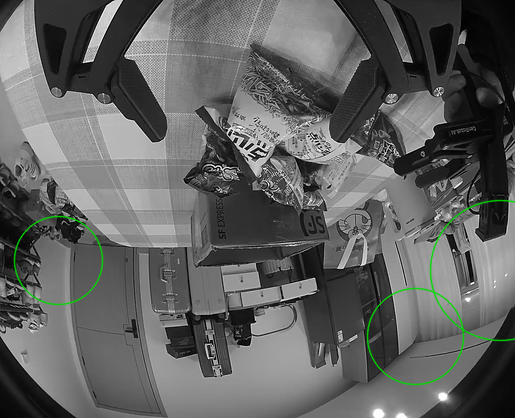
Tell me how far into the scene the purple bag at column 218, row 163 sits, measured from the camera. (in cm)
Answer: 18.9 centimetres
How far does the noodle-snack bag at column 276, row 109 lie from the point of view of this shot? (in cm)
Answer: 13.0 centimetres
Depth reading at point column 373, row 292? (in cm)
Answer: 214.6 centimetres
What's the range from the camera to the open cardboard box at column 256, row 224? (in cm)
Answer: 25.1 centimetres
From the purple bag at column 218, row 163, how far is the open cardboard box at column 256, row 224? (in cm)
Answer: 10.1 centimetres
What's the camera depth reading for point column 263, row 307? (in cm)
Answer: 180.7 centimetres
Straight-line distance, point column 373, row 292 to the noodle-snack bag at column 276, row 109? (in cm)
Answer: 304.7 centimetres
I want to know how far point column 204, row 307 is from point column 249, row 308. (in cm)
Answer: 44.3 centimetres
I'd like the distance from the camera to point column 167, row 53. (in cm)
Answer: 11.9 centimetres
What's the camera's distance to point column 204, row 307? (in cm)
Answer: 150.7 centimetres
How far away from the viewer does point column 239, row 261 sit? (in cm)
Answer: 37.5 centimetres
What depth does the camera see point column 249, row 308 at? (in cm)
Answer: 167.9 centimetres
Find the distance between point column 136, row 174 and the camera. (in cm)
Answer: 24.7 centimetres
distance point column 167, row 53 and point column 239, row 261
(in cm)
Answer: 35.9 centimetres
